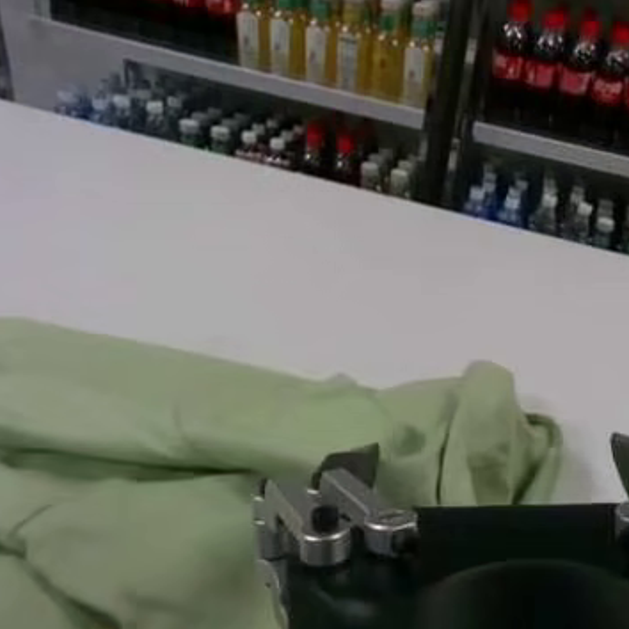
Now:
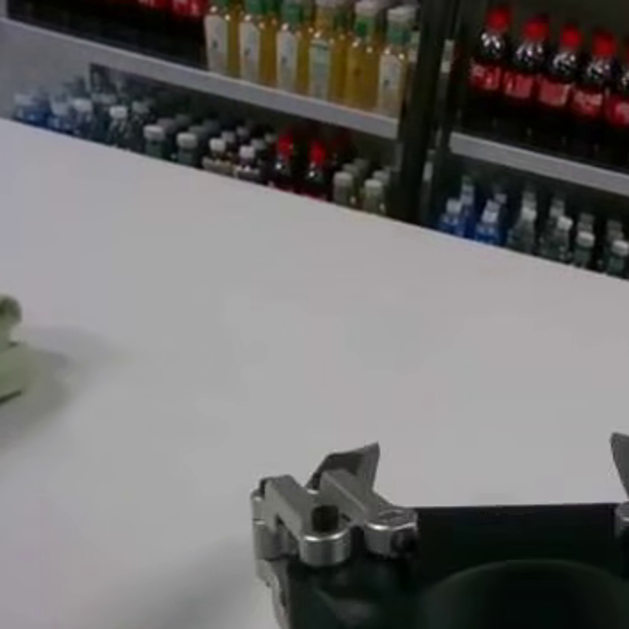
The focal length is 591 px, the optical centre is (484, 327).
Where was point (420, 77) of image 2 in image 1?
[444, 68]
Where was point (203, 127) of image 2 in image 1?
[234, 120]
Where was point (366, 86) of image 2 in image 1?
[392, 78]
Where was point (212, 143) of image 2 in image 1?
[244, 135]
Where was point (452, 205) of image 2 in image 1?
[475, 192]
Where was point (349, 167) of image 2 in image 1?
[374, 157]
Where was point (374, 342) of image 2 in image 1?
[422, 316]
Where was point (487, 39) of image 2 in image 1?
[509, 30]
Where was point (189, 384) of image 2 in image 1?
[267, 351]
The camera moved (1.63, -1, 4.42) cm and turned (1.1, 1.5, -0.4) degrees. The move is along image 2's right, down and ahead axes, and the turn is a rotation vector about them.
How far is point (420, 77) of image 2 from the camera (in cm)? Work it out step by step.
Same point in image 1: (444, 68)
Lens distortion: small
Corrected for the turn = (444, 68) rotated by (-1.1, -1.5, 0.4) degrees = (431, 81)
Shift in x = 431 - 420 = 11 px
Pixels from centre = 431 - 484 = -53 px
Depth = (focal length × move right - pixels from centre × move ahead) / shift = (591 × 1.63 - (-53) × 4.42) / 11 = (963.33 - (-234.26)) / 11 = 1197.59 / 11 = 108.9 cm
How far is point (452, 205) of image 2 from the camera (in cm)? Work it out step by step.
Same point in image 1: (475, 192)
Lens distortion: small
Corrected for the turn = (475, 192) rotated by (-1.1, -1.5, 0.4) degrees = (460, 204)
Shift in x = 460 - 452 = 8 px, too small to triangulate
Estimated depth ≈ 131.5 cm
